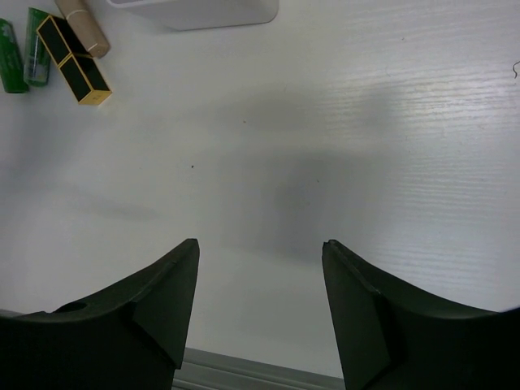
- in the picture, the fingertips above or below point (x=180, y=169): below
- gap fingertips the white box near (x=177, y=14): 6.6 inches
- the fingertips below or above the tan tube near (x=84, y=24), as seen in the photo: below
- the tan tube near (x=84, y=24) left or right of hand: left
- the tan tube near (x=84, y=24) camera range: 10.6 inches
